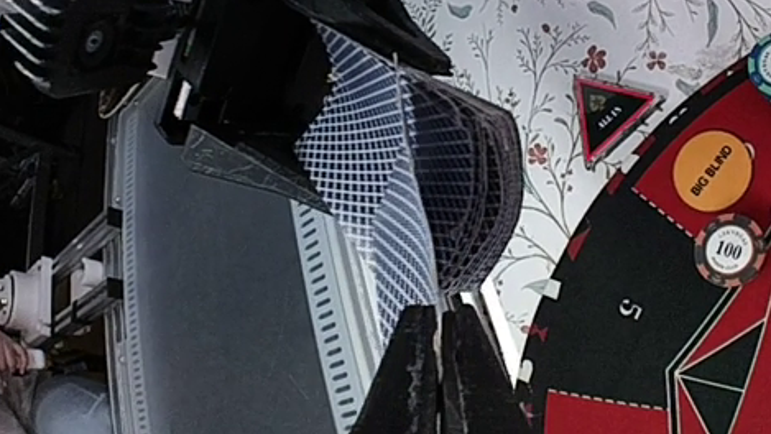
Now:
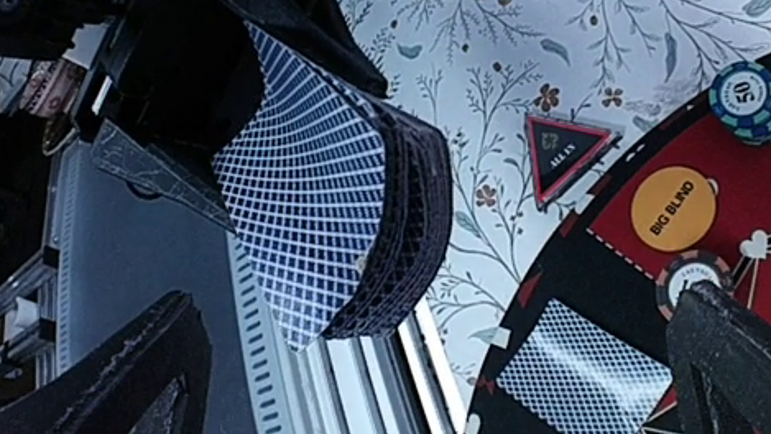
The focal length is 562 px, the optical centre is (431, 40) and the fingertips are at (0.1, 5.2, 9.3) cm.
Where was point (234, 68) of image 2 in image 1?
[301, 55]
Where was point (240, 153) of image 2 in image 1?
[321, 139]
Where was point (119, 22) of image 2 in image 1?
[189, 32]
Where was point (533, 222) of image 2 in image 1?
[582, 180]
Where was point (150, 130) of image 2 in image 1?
[234, 128]
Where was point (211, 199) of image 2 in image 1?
[302, 186]
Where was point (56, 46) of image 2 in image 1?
[140, 71]
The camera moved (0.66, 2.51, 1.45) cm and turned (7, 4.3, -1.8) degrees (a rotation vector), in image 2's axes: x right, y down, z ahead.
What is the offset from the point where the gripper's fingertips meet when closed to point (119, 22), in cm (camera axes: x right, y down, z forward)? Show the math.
Match in image 1: (189, 32)
Lens distortion: large, but it has little effect on this depth
With the camera's turn undone = (189, 32) rotated by (-7, -4.3, 1.8) degrees = (135, 93)
Parallax in y = 93 - 22 = 71 px
Pixels from centre = 93 - 40 = 53 px
Depth = (focal length * move down - pixels from centre * move ahead) / parallax = (562 * 2.51 - 53 * 1.45) / 71 = (1410.62 - 76.85) / 71 = 1333.77 / 71 = 18.8 cm
Right of the camera ~ -11.7 cm
Down from the camera ~ -0.7 cm
From the fingertips = (right, down, depth) - fingertips = (-11.7, -0.7, 18.8) - (0.1, 5.2, 9.3) = (-11.8, -5.9, 9.5) cm
If I closed now, would that point be between the fingertips? no
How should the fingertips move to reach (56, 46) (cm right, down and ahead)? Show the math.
Match in image 1: (140, 71)
Lens distortion: large, but it has little effect on this depth
With the camera's turn undone = (140, 71) rotated by (-7, -4.3, 1.8) degrees = (78, 133)
Parallax in y = 133 - 46 = 87 px
Pixels from centre = 133 - 40 = 93 px
Depth = (focal length * move down - pixels from centre * move ahead) / parallax = (562 * 2.51 - 93 * 1.45) / 87 = (1410.62 - 134.85) / 87 = 1275.77 / 87 = 14.7 cm
Right of the camera ~ -11.6 cm
Down from the camera ~ 0.2 cm
From the fingertips = (right, down, depth) - fingertips = (-11.6, 0.2, 14.7) - (0.1, 5.2, 9.3) = (-11.7, -5.0, 5.4) cm
If I closed now, would that point be between the fingertips? no
